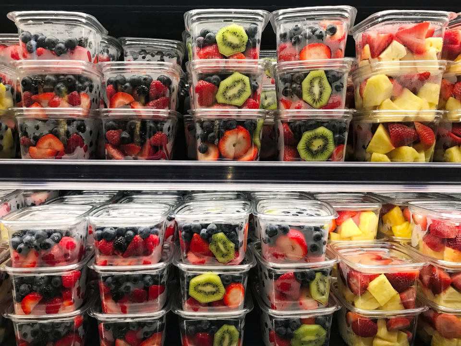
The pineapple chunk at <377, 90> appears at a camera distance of 0.51m.
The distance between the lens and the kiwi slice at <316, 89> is 0.51m.
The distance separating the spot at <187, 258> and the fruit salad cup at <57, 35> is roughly 0.33m.
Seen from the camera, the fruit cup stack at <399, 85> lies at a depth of 0.51m.
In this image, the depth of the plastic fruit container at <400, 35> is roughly 0.51m.
